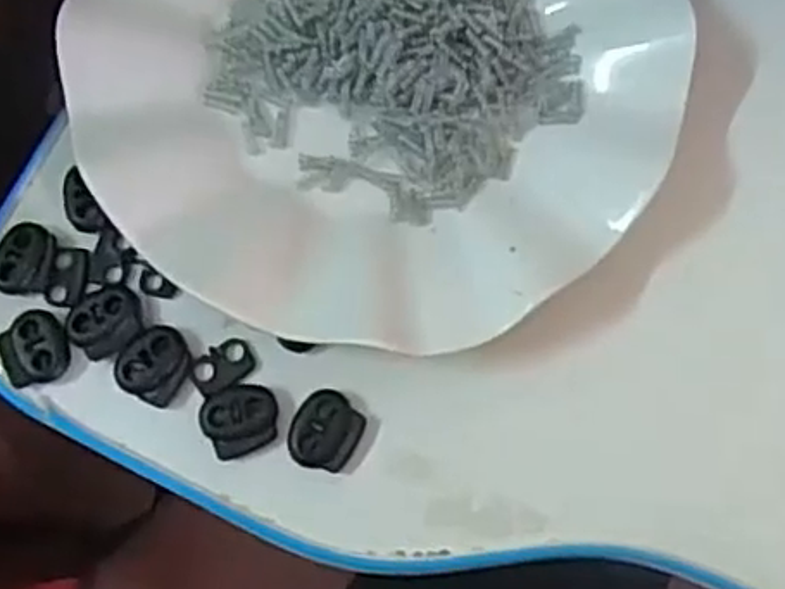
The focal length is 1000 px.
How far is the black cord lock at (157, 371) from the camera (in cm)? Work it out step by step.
Endpoints: (175, 329), (134, 396)
True size: about 2.2 cm
Size in the image = sqrt((175 - 134)^2 + (396 - 329)^2) = 79 px
Depth = focal length * true size / size in the image = 1000 * 2.2 / 79 = 27.8 cm
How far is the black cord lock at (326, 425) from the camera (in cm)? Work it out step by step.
Endpoints: (343, 393), (307, 468)
True size: about 2.3 cm
Size in the image = sqrt((343 - 307)^2 + (468 - 393)^2) = 83 px
Depth = focal length * true size / size in the image = 1000 * 2.3 / 83 = 27.7 cm
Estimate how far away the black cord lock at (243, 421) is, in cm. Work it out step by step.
Endpoints: (198, 419), (277, 419)
True size: about 2.2 cm
Size in the image = 277 - 198 = 79 px
Depth = focal length * true size / size in the image = 1000 * 2.2 / 79 = 27.8 cm
